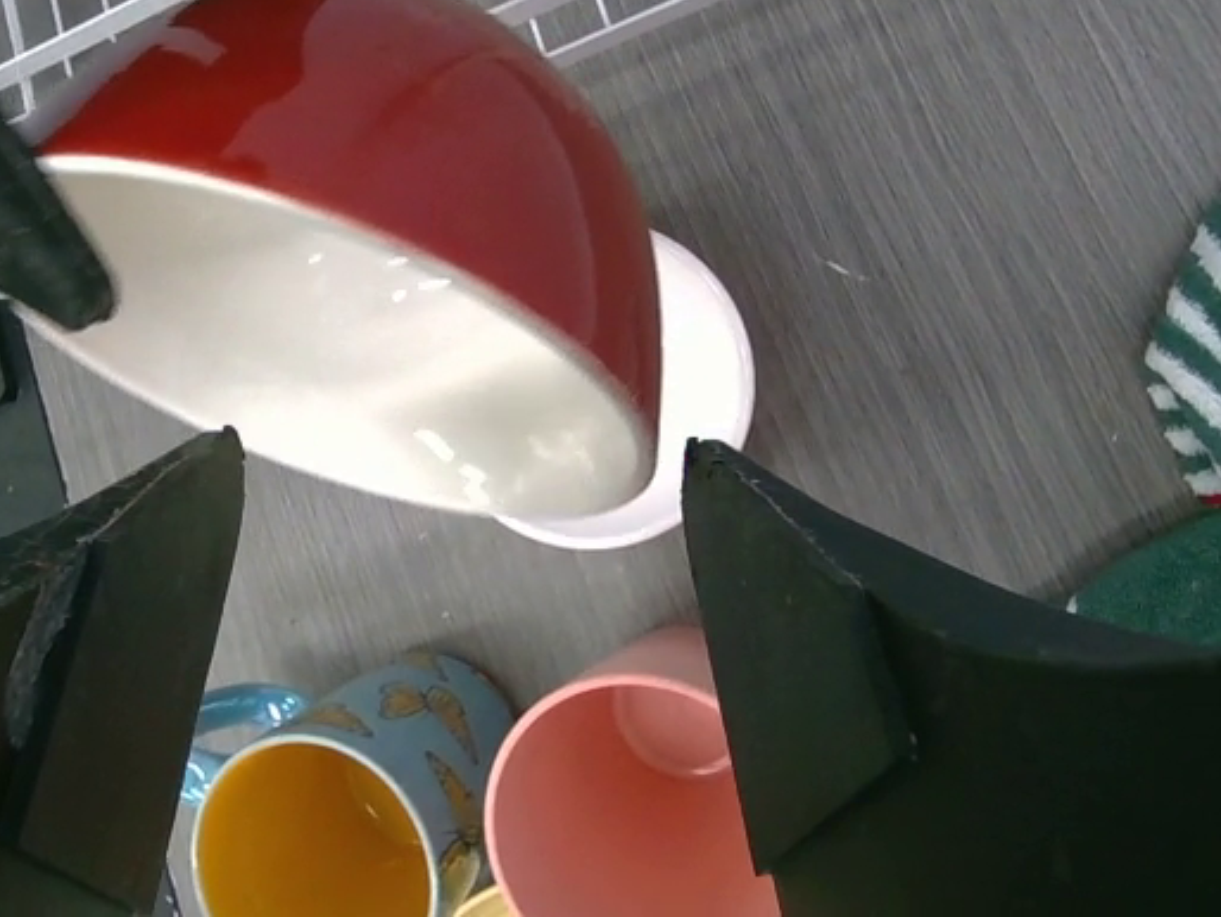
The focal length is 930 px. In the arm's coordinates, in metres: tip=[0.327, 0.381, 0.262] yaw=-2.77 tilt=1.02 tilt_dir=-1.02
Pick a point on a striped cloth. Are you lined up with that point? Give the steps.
Striped cloth: pixel (1191, 340)
Going straight down, the gripper lands at: (511, 458)
Offset right in the image ≈ 0.185 m
Offset up in the image ≈ 0.040 m
Image right, in the arm's axes = (cos(yaw), sin(yaw)) = (cos(-2.77), sin(-2.77)) = (-0.932, -0.363)
Image up, in the arm's axes = (-sin(yaw), cos(yaw)) = (0.363, -0.932)
Move = offset right * image right + offset up * image up = 0.185 * (-0.932, -0.363) + 0.040 * (0.363, -0.932) = (-0.158, -0.104) m
New position = tip + move = (0.327, 0.381) + (-0.158, -0.104) = (0.169, 0.277) m
Length of the move = sqrt((-0.158)^2 + (-0.104)^2) = 0.189 m
Lined up (within 0.02 m)? 0.189 >= 0.02, so no
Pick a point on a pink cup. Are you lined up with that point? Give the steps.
Pink cup: pixel (616, 820)
Going straight down, the gripper lands at: (511, 458)
Offset right in the image ≈ 0.000 m
Offset up in the image ≈ -0.117 m
Image right, in the arm's axes = (cos(yaw), sin(yaw)) = (cos(-2.77), sin(-2.77)) = (-0.932, -0.363)
Image up, in the arm's axes = (-sin(yaw), cos(yaw)) = (0.363, -0.932)
Move = offset right * image right + offset up * image up = 0.000 * (-0.932, -0.363) + (-0.117) * (0.363, -0.932) = (-0.042, 0.109) m
New position = tip + move = (0.327, 0.381) + (-0.042, 0.109) = (0.285, 0.490) m
Length of the move = sqrt((-0.042)^2 + 0.109^2) = 0.117 m
Lined up (within 0.02 m)? 0.117 >= 0.02, so no
